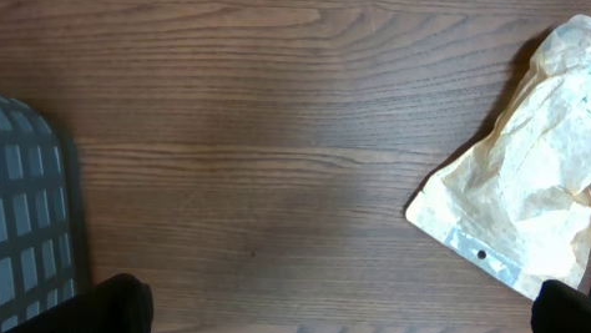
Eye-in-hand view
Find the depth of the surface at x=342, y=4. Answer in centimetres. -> 35.4 cm
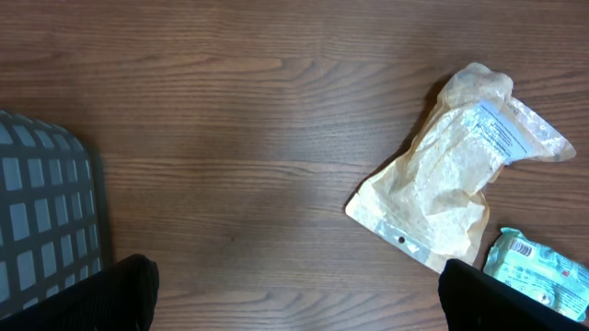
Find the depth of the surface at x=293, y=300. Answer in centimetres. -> 36.8 cm
